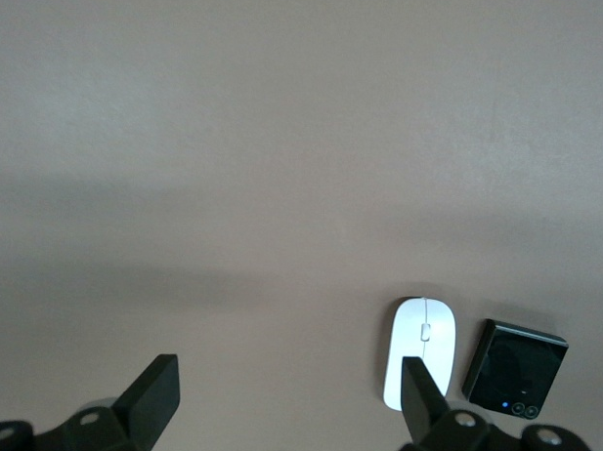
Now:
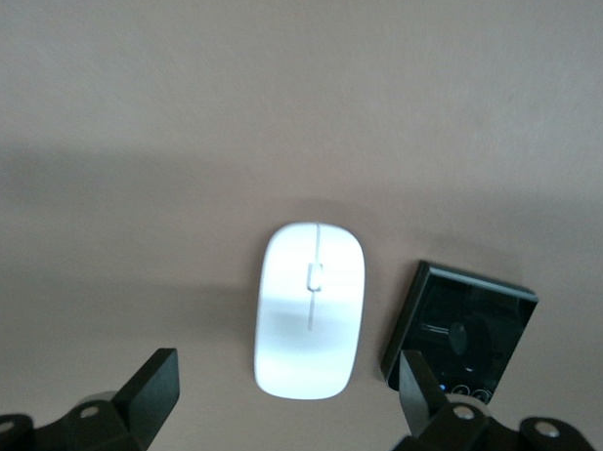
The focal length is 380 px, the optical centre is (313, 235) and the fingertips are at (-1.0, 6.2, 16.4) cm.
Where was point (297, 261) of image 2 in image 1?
[414, 322]
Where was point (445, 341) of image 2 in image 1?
[506, 373]
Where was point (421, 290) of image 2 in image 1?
[491, 339]
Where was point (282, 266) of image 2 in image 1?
[405, 326]
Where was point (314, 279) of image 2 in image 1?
[425, 334]
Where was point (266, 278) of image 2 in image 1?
[395, 334]
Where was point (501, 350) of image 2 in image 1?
[544, 379]
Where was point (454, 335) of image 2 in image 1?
[512, 369]
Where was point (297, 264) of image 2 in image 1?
[414, 324]
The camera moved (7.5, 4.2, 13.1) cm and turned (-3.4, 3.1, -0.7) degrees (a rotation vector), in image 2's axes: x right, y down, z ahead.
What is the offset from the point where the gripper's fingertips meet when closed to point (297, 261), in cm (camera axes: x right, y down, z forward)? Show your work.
Same point in image 1: (414, 322)
Lens distortion: small
With the camera's turn undone = (414, 322) rotated by (3.4, -3.1, 0.7) degrees = (390, 299)
Parallax in x = 390 − 297 = 93 px
Pixels from centre = 390 − 313 = 77 px
Depth = (focal length × move right − pixels from centre × move ahead) / parallax = (380 × 7.5 − 77 × 13.1) / 93 = (2850 − 1008.7) / 93 = 1841.3 / 93 = 19.8 cm
Right of the camera = (x − centre x) × depth / focal length = (297 − 313) × 19.8 / 380 = -0.8 cm
Down from the camera = (y − centre y) × depth / focal length = (261 − 235) × 19.8 / 380 = 1.4 cm
Offset = (right, down, depth) − fingertips = (-0.8, 1.4, 19.8) − (-1.0, 6.2, 16.4) = (0.2, -4.8, 3.4) cm
Would the fingertips close on that exact spot? no
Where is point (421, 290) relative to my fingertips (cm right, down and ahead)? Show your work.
Same point in image 1: (491, 339)
Lens distortion: small
With the camera's turn undone = (491, 339) rotated by (3.4, -3.1, 0.7) degrees = (463, 315)
Parallax in x = 463 − 421 = 42 px
Pixels from centre = 463 − 313 = 150 px
Depth = (focal length × move right − pixels from centre × move ahead) / parallax = (380 × 7.5 − 150 × 13.1) / 42 = (2850 − 1965) / 42 = 885 / 42 = 21.1 cm
Right of the camera = (x − centre x) × depth / focal length = (421 − 313) × 21.1 / 380 = 6.0 cm
Down from the camera = (y − centre y) × depth / focal length = (290 − 235) × 21.1 / 380 = 3.1 cm
Offset = (right, down, depth) − fingertips = (6.0, 3.1, 21.1) − (-1.0, 6.2, 16.4) = (7.0, -3.1, 4.7) cm
Would the fingertips close on that exact spot? no
